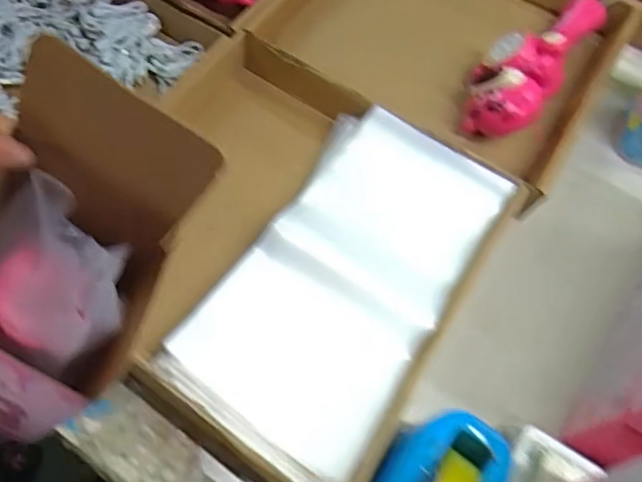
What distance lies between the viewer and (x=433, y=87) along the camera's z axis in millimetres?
784

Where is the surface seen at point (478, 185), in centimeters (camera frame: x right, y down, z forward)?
(15.8, -6.0, 67.2)

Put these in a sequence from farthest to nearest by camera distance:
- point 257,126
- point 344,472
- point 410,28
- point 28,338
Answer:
point 410,28 > point 257,126 > point 344,472 > point 28,338

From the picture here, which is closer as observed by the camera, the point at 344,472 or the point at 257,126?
the point at 344,472

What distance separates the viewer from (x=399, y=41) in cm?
80.9

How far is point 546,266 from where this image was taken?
29.05 inches

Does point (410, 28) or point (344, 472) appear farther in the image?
point (410, 28)

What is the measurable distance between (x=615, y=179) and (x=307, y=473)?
0.511 m

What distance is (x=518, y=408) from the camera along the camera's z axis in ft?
2.087

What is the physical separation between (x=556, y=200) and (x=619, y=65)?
0.641 feet

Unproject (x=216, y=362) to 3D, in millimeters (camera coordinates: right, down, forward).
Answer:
(-99, 110, 560)

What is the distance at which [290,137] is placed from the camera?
705 mm

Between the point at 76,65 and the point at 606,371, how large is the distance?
1.811ft

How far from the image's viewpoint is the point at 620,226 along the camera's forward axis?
76.8 cm

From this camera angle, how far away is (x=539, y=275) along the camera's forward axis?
0.732 metres

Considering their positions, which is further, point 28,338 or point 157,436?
point 157,436

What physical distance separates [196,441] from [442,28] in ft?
1.964

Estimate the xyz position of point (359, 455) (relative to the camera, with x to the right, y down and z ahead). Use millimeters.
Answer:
(27, 176, 531)

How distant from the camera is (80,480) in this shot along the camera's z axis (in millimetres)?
1094

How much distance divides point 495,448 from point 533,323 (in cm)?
23.2

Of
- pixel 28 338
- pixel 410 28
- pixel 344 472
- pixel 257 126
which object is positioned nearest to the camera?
pixel 28 338

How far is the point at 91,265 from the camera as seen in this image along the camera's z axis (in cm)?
28.3

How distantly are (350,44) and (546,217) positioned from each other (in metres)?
0.319
